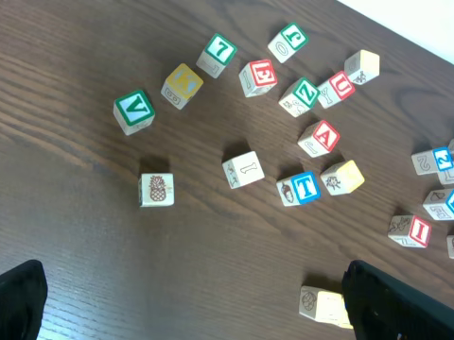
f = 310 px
Sorting the image centre and the red-faced cube located at <319, 138> by x descending, which comes first, the object or the centre? Answer in JSON.
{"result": "the object"}
In image pixel coordinates, with x growing rightward, does the red-faced cube located at <319, 138> have a larger x value than the white picture cube located at <243, 171>? Answer in JSON.
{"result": "yes"}
After mirroring the image left-to-right, which would appear higher, the white picture cube located at <243, 171> or the yellow block located at <184, 81>? Answer in JSON.
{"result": "the yellow block"}
Which of the yellow block located at <184, 81> or the white picture cube located at <243, 171> would a wiper moving upward from the image's bottom border reach sooner? Answer in JSON.
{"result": "the white picture cube"}
